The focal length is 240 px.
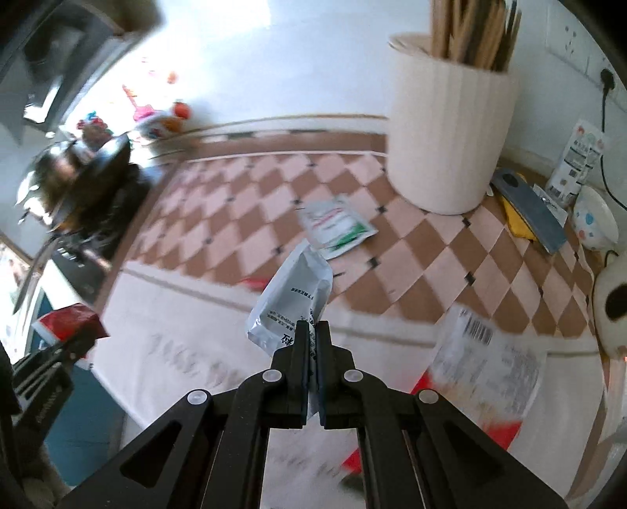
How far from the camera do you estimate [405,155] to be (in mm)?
258

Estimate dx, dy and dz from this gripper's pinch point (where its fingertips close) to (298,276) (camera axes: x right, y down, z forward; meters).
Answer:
(-0.009, -0.031, 0.003)

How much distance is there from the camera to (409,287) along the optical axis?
0.261 meters

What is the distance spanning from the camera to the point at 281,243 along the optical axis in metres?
0.321

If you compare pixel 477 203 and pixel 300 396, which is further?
pixel 477 203

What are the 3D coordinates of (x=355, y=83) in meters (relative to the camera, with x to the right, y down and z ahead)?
(0.068, -0.289, 0.301)

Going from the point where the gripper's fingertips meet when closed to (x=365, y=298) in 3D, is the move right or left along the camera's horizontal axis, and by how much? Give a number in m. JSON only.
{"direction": "right", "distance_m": 0.058}

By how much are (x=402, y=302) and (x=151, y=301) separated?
355mm

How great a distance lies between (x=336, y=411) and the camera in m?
0.063

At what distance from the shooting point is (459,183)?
9.20 inches

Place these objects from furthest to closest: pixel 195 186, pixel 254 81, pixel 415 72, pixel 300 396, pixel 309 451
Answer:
1. pixel 195 186
2. pixel 254 81
3. pixel 309 451
4. pixel 415 72
5. pixel 300 396

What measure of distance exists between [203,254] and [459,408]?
376 millimetres

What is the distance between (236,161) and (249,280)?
26.3 centimetres

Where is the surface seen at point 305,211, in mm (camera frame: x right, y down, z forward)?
(-9, -75, 332)

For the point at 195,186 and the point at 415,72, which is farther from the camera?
the point at 195,186

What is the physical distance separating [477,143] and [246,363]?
0.338 metres

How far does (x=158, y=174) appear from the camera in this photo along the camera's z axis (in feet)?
1.606

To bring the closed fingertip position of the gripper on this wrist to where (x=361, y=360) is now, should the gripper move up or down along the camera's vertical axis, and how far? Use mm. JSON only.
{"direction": "down", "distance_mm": 59}

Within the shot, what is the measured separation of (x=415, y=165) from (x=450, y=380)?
9.51 inches

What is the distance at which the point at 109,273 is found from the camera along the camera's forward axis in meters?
0.369

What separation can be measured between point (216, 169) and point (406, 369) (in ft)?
1.512

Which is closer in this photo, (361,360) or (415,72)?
(415,72)

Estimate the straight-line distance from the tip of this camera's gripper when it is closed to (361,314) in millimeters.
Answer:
139

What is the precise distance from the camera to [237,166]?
416mm

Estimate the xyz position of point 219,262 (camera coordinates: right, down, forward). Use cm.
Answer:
(-12.9, -0.4, 32.0)

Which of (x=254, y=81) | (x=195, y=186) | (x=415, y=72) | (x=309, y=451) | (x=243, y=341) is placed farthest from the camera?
(x=195, y=186)

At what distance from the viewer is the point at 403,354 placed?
0.736 feet
